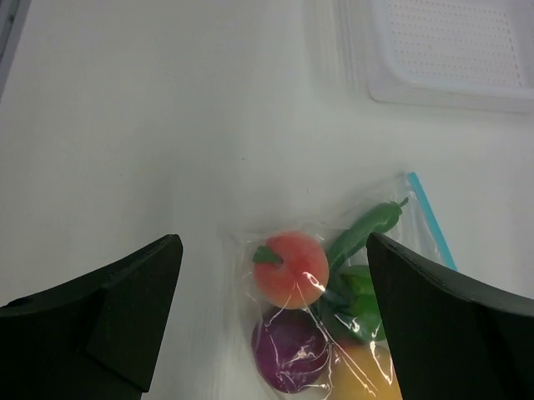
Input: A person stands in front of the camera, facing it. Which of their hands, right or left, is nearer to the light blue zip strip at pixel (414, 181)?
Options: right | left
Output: left
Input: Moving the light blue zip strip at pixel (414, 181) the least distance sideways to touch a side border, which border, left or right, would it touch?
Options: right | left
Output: right
